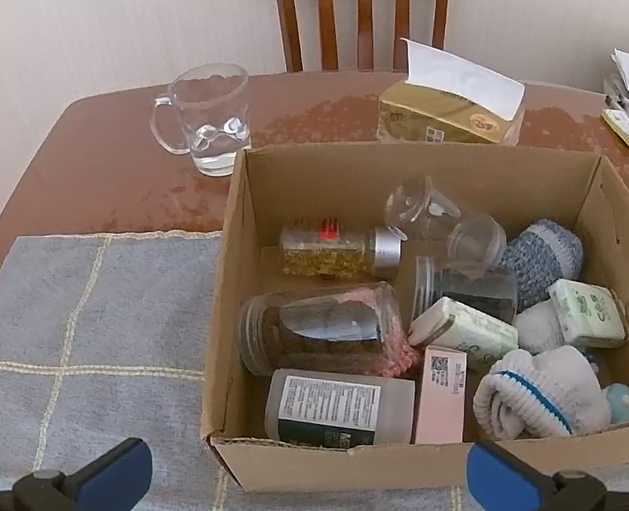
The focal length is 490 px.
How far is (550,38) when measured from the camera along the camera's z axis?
3.478 ft

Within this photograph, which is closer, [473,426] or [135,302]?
[473,426]

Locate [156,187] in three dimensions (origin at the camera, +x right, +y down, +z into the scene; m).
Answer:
(-0.163, -0.074, 0.496)

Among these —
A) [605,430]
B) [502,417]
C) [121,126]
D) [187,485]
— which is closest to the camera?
[605,430]

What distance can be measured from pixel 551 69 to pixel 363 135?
0.890 m

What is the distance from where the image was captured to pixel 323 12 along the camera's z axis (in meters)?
0.995

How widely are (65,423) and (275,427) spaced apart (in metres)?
0.177

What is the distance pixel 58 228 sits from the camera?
0.469m

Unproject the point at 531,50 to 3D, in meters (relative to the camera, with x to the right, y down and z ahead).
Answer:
(0.540, -0.537, 1.092)

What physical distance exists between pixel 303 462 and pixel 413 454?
5.5cm

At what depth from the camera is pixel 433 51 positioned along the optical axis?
0.468 meters

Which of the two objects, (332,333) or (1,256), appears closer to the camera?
(332,333)

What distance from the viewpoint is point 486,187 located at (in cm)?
37.5

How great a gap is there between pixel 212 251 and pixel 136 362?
0.119 meters

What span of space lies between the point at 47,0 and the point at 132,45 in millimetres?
260

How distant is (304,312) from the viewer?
0.295m

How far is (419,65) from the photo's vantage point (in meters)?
0.488

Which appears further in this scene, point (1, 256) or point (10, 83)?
point (10, 83)

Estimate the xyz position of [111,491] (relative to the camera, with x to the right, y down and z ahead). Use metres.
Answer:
(-0.050, 0.056, 0.102)

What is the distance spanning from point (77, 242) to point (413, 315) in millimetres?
325

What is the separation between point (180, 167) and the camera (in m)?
0.518

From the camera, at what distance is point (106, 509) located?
3.89 inches

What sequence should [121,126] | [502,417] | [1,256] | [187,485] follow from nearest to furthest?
[502,417] < [187,485] < [1,256] < [121,126]
